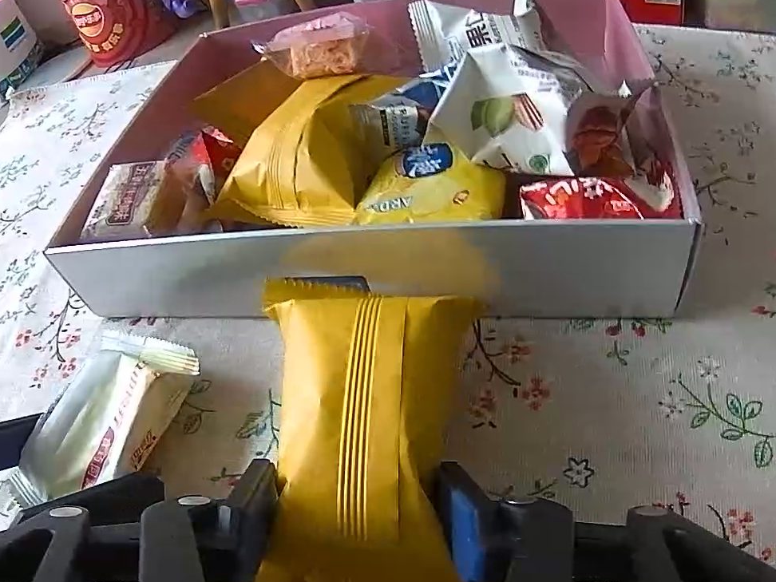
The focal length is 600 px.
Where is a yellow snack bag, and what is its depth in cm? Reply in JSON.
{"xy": [433, 180], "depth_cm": 20.9}
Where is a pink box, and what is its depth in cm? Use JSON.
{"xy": [587, 267], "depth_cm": 17.6}
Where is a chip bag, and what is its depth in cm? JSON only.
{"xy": [304, 170], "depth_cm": 22.0}
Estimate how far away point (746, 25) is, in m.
0.82
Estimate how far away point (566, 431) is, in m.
0.18
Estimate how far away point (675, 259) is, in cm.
16.6
